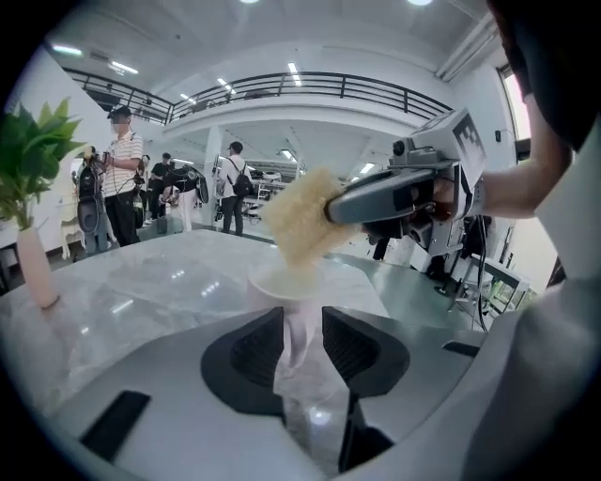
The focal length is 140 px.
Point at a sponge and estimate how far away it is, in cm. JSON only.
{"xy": [303, 234], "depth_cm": 13.0}
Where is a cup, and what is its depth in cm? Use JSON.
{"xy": [301, 309], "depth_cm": 11.1}
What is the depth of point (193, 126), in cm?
235.0
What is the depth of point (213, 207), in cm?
277.1
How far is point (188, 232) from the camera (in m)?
0.456
